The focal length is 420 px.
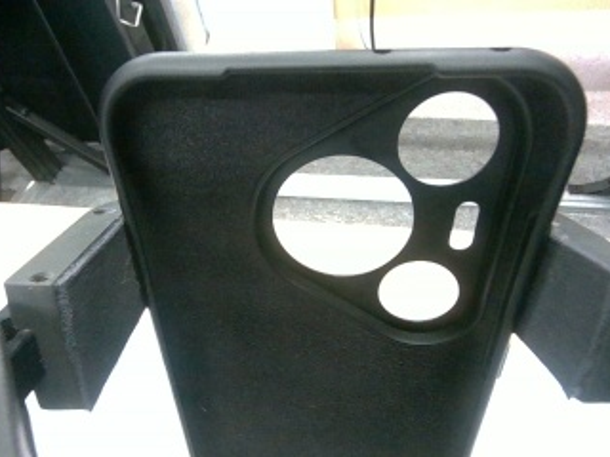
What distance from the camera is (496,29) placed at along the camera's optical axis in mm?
1423

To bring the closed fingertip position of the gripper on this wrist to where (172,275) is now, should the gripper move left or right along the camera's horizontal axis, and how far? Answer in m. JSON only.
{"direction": "left", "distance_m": 0.030}

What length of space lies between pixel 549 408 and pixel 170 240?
238 mm

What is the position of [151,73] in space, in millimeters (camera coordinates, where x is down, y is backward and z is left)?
(-25, -64, 24)

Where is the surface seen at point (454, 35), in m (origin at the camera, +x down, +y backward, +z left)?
(-0.659, -1.430, -0.508)

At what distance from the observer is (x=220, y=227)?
0.076 m

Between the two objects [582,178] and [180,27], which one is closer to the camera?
[582,178]

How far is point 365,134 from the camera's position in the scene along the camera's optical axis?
68 millimetres

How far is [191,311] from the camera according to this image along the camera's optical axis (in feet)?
0.277

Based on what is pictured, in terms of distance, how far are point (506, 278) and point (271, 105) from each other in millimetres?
54

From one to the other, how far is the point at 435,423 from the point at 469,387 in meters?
0.014

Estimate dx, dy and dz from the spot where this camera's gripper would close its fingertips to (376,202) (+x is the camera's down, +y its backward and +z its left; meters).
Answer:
(-0.085, -1.136, -0.208)

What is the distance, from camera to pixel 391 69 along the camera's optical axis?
6.4 cm

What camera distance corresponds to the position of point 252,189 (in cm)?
7.3

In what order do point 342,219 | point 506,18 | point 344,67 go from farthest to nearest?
1. point 506,18
2. point 342,219
3. point 344,67

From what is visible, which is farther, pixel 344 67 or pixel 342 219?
pixel 342 219

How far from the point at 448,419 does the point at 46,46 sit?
1.337 meters

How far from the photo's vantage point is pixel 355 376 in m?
0.092

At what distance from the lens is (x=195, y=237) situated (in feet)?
0.253

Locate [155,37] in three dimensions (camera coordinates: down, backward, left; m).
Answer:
(-0.705, -1.490, 0.551)

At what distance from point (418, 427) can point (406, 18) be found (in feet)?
4.948

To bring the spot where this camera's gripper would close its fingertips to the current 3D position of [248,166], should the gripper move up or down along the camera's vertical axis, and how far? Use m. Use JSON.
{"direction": "up", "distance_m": 0.019}

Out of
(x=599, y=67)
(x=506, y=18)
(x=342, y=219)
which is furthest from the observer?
(x=599, y=67)

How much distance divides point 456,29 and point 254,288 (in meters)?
1.582

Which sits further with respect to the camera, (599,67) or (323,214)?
(599,67)

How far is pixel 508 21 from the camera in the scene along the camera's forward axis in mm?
1401

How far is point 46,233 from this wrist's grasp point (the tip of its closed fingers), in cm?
37.6
